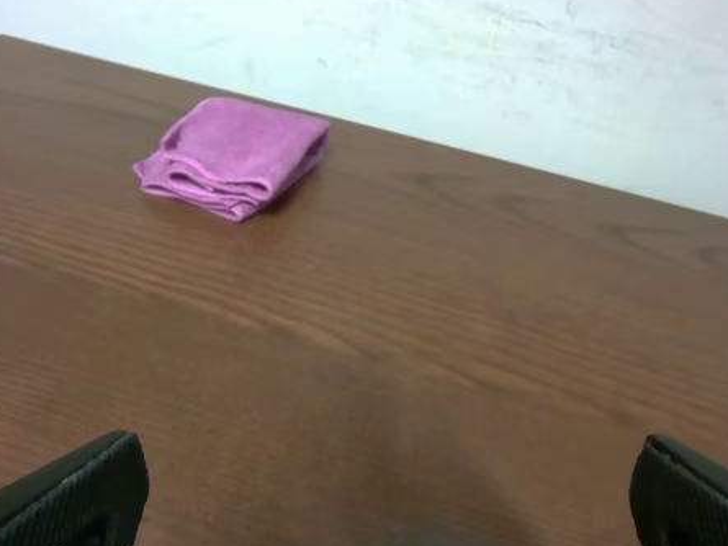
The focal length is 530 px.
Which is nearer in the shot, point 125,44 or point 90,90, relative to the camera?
point 90,90

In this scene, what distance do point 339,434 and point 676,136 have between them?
0.52 m

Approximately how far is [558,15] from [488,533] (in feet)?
1.67

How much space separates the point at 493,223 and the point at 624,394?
0.666 feet

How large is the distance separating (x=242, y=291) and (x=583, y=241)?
318 mm

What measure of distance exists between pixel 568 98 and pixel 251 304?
43.4 cm

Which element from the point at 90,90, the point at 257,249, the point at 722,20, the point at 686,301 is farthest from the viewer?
the point at 90,90

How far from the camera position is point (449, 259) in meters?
0.43

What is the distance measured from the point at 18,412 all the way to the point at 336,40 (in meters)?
0.50

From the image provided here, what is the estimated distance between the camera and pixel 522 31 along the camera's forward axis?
558mm

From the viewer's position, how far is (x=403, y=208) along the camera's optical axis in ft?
1.59

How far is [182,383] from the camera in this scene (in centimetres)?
29.8

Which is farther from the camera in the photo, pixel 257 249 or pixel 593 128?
pixel 593 128

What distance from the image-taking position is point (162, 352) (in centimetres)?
31.3

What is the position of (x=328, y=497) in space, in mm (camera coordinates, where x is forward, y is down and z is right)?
(257, 109, -17)

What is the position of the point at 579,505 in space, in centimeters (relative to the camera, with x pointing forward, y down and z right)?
(27.4, 12.3, 11.4)

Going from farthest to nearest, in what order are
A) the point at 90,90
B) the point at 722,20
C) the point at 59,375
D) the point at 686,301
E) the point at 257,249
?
1. the point at 90,90
2. the point at 722,20
3. the point at 686,301
4. the point at 257,249
5. the point at 59,375

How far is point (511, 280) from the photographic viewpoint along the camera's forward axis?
0.42 meters

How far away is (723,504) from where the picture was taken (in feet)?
0.22

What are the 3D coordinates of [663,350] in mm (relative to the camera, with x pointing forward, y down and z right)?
(384, 58, 223)

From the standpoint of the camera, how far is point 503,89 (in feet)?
1.94

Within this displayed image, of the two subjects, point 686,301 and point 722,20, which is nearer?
point 686,301

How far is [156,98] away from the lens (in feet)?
1.93
